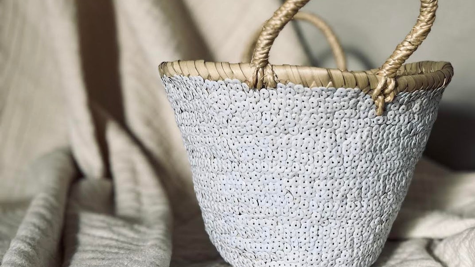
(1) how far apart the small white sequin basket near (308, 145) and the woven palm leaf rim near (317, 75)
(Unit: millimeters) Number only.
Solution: 51
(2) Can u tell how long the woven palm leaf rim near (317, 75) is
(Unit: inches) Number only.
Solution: 7.4
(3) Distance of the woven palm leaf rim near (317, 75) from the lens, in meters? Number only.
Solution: 0.411
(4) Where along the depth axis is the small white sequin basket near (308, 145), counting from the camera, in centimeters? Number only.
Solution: 43.4
